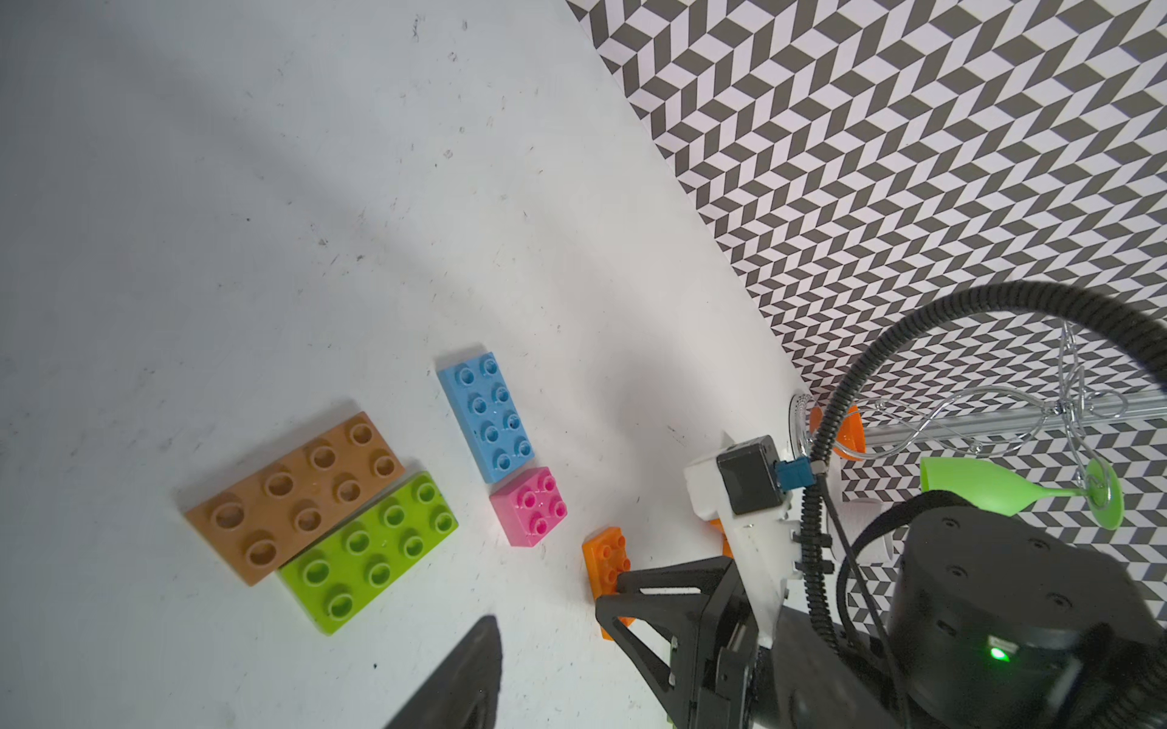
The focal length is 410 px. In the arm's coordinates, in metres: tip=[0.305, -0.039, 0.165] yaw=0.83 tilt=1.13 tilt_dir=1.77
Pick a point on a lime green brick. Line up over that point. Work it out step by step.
Lime green brick: at (362, 557)
Going straight down, the gripper lands at: (366, 585)
Gap right in the picture ≈ -0.004 m
Gap up in the picture ≈ 0.010 m
Picture right, in the arm's axes = (cos(yaw), sin(yaw)) = (cos(0.83), sin(0.83)) = (0.675, 0.738)
Picture up, in the arm's axes = (-sin(yaw), cos(yaw)) = (-0.738, 0.675)
Move = gap right × picture right + gap up × picture up = -0.004 × (0.675, 0.738) + 0.010 × (-0.738, 0.675) = (-0.010, 0.004) m
New position = tip + move = (0.305, -0.039) + (-0.010, 0.004) = (0.295, -0.035) m
Distance to move = √((-0.010)² + 0.004²) = 0.011 m
Lined up to begin with (within 0.02 m)? 0.011 < 0.02, so yes
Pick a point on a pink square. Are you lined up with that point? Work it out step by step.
Pink square: at (529, 505)
Going straight down, the gripper lands at: (366, 585)
Gap right in the picture ≈ 0.074 m
Gap up in the picture ≈ 0.036 m
Picture right, in the arm's axes = (cos(yaw), sin(yaw)) = (cos(0.83), sin(0.83)) = (0.675, 0.738)
Picture up, in the arm's axes = (-sin(yaw), cos(yaw)) = (-0.738, 0.675)
Move = gap right × picture right + gap up × picture up = 0.074 × (0.675, 0.738) + 0.036 × (-0.738, 0.675) = (0.023, 0.079) m
New position = tip + move = (0.305, -0.039) + (0.023, 0.079) = (0.328, 0.040) m
Distance to move = √(0.023² + 0.079²) = 0.082 m
Lined up (within 0.02 m)? 0.082 ≥ 0.02, so no
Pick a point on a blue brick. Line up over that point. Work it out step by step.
Blue brick: at (476, 388)
Going straight down, the gripper lands at: (366, 585)
Gap right in the picture ≈ 0.040 m
Gap up in the picture ≈ 0.094 m
Picture right, in the arm's axes = (cos(yaw), sin(yaw)) = (cos(0.83), sin(0.83)) = (0.675, 0.738)
Picture up, in the arm's axes = (-sin(yaw), cos(yaw)) = (-0.738, 0.675)
Move = gap right × picture right + gap up × picture up = 0.040 × (0.675, 0.738) + 0.094 × (-0.738, 0.675) = (-0.042, 0.093) m
New position = tip + move = (0.305, -0.039) + (-0.042, 0.093) = (0.263, 0.054) m
Distance to move = √((-0.042)² + 0.093²) = 0.102 m
Lined up to begin with (within 0.02 m)? 0.102 ≥ 0.02, so no
